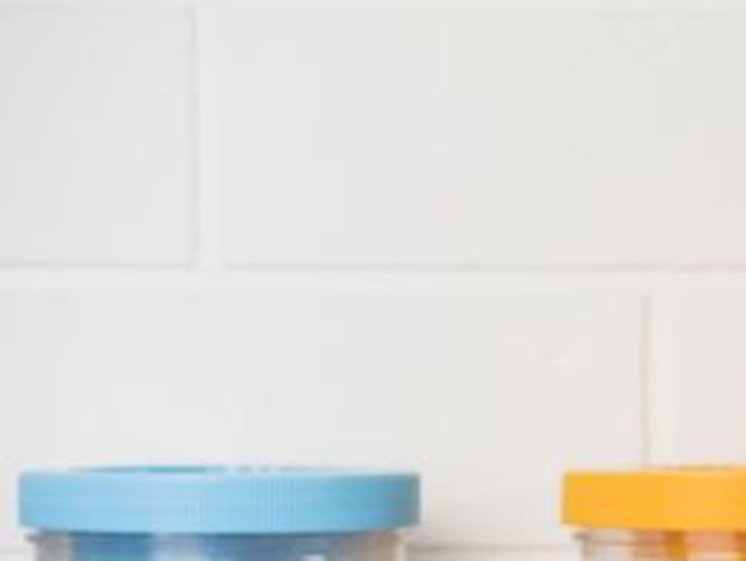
Query: How much does the blue plastic lid seen at (217,499) measure along its longest side?
A. 7.4 cm B. 3.4 cm C. 10.8 cm D. 5.0 cm
Result: C.
